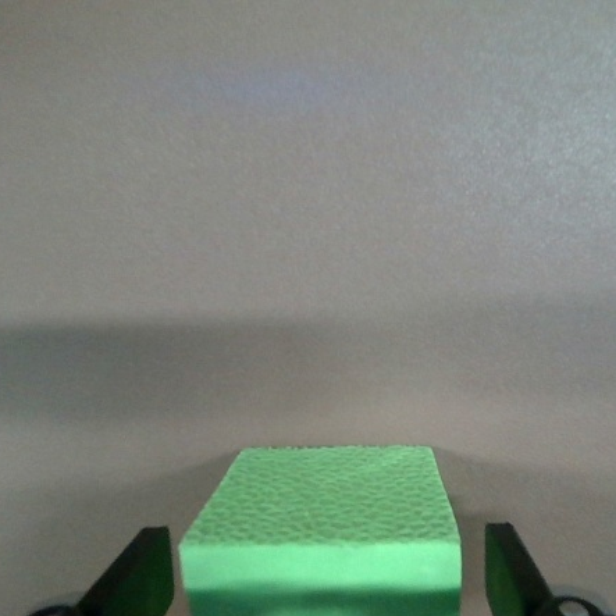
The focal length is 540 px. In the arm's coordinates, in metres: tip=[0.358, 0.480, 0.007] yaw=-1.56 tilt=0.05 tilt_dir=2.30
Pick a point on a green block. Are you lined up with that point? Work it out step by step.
Green block: at (319, 549)
Going straight down, the gripper lands at: (330, 532)
Offset right in the picture ≈ 0.002 m
Offset up in the picture ≈ 0.022 m (measured parallel to the ground, though from here the point appears below the landing spot)
Picture right, in the arm's axes = (cos(yaw), sin(yaw)) = (cos(-1.56), sin(-1.56)) = (0.011, -1.000)
Picture up, in the arm's axes = (-sin(yaw), cos(yaw)) = (1.000, 0.011)
Move = offset right · picture right + offset up · picture up = 0.002 · (0.011, -1.000) + 0.022 · (1.000, 0.011) = (0.022, -0.002) m
Goal = tip + move = (0.358, 0.480) + (0.022, -0.002) = (0.380, 0.478) m
Length of the move = √(0.022² + (-0.002)²) = 0.022 m
Lined up (within 0.02 m)? 0.022 ≥ 0.02, so no
